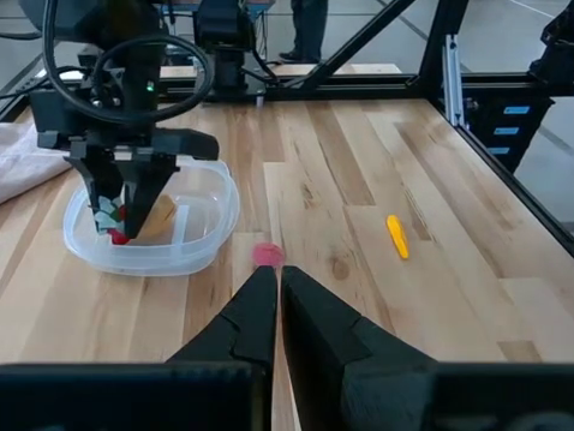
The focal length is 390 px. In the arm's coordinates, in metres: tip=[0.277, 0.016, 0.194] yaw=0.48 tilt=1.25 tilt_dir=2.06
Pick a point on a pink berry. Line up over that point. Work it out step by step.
Pink berry: pixel (268, 252)
Where the gripper would land: below the image
Error right in the image ≈ 0.006 m
Error up in the image ≈ 0.226 m
Image right, in the arm's axes = (cos(yaw), sin(yaw)) = (cos(0.48), sin(0.48)) = (0.887, 0.462)
Image up, in the arm's axes = (-sin(yaw), cos(yaw)) = (-0.462, 0.887)
Move = error right · image right + error up · image up = 0.006 · (0.887, 0.462) + 0.226 · (-0.462, 0.887) = (-0.099, 0.203) m
New position = tip + move = (0.277, 0.016) + (-0.099, 0.203) = (0.178, 0.219) m
Distance to move = √((-0.099)² + 0.203²) = 0.226 m
Lined up to begin with (within 0.02 m)? 0.226 ≥ 0.02, so no
